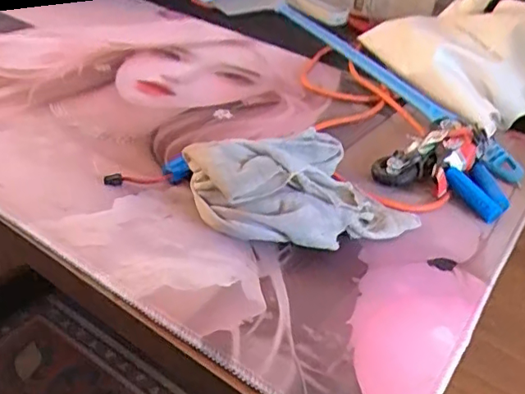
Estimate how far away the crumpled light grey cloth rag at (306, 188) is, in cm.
37.4
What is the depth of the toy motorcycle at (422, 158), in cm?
44.2
